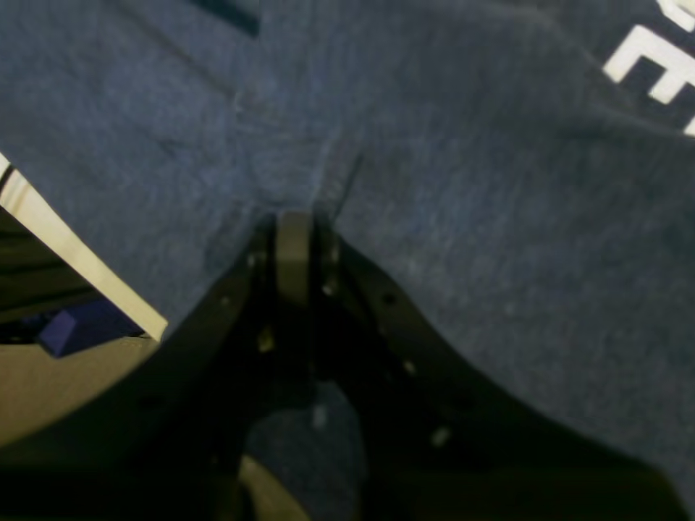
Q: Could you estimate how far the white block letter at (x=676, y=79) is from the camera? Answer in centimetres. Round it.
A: Approximately 12 centimetres.
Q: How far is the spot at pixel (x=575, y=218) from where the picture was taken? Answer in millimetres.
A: Approximately 116 millimetres.
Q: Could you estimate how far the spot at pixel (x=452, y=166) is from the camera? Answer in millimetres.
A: Approximately 122 millimetres.
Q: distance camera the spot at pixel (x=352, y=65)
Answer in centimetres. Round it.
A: Approximately 13 centimetres.
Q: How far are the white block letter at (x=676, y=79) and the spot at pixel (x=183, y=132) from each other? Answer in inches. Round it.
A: Approximately 6 inches.
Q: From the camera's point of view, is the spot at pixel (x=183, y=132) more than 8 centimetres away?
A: Yes.
